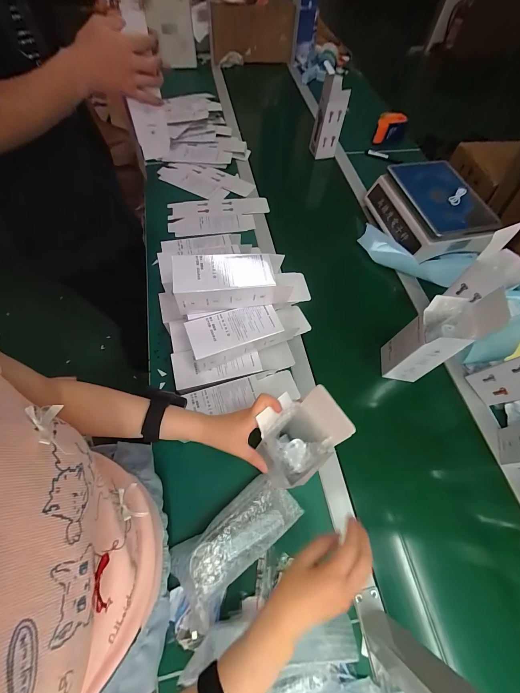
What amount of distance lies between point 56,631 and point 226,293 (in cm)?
38.6

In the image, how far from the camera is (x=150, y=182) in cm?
87.1

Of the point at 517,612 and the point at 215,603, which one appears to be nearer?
the point at 215,603

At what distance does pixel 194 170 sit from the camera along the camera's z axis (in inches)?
35.53

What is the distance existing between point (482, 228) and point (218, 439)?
2.539ft

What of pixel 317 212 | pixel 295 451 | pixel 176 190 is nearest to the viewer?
pixel 295 451

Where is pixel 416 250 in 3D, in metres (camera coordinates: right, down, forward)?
(0.390, -0.239, 0.708)

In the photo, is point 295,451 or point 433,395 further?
point 433,395

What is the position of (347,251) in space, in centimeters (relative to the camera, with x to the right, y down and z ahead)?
(27.0, -29.2, 87.1)

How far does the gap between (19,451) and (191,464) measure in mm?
403

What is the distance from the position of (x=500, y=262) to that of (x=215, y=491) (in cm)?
69.2

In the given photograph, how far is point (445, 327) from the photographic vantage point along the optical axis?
49.8 centimetres

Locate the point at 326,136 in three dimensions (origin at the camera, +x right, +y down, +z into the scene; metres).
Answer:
(0.212, -0.671, 0.906)

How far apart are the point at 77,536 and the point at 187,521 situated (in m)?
0.372

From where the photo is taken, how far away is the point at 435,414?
674mm

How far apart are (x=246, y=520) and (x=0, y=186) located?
2.721 ft

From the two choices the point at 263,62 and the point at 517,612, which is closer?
the point at 517,612

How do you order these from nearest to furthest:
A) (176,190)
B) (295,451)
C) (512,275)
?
1. (295,451)
2. (512,275)
3. (176,190)

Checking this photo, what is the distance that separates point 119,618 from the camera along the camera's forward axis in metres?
0.252

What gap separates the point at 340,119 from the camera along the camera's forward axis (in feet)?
2.852

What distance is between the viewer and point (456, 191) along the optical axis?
0.718 metres

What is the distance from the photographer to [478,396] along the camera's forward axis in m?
0.594

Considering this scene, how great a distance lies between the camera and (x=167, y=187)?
866mm
